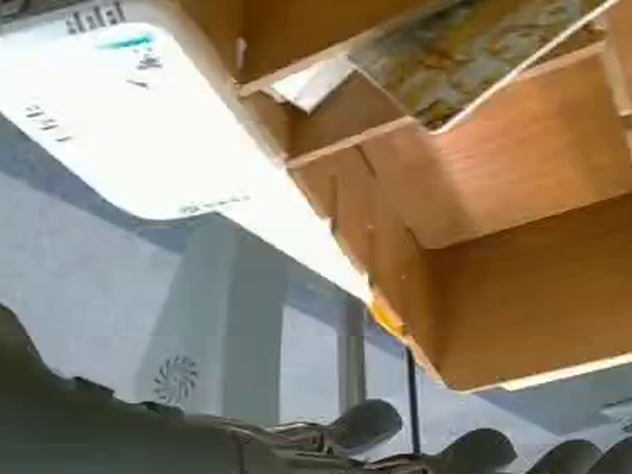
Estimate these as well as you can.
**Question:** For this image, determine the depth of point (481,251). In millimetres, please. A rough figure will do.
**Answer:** 310 mm

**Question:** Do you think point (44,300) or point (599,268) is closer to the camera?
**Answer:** point (599,268)

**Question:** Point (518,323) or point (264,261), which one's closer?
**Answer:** point (518,323)

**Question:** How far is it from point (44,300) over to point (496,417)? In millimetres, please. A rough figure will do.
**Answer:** 2220 mm

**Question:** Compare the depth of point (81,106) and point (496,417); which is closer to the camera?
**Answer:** point (81,106)

